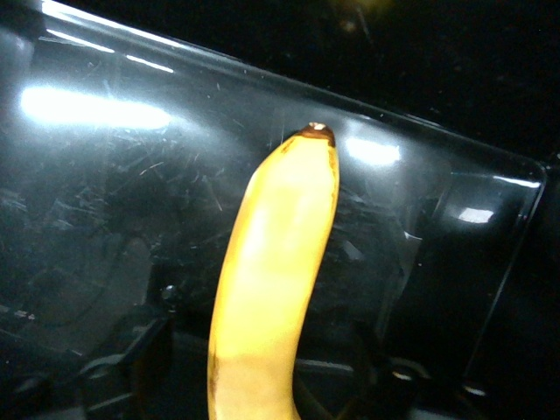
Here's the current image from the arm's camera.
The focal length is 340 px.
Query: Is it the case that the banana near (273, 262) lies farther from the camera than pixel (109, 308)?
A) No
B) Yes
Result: A
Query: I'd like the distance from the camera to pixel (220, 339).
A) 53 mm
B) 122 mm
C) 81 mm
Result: B
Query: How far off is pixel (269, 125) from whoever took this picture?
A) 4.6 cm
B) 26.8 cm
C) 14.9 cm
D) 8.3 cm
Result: C
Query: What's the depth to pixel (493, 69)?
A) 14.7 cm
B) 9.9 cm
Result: B
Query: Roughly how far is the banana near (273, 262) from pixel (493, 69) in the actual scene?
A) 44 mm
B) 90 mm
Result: B
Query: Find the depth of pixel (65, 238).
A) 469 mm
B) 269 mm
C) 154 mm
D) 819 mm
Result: C
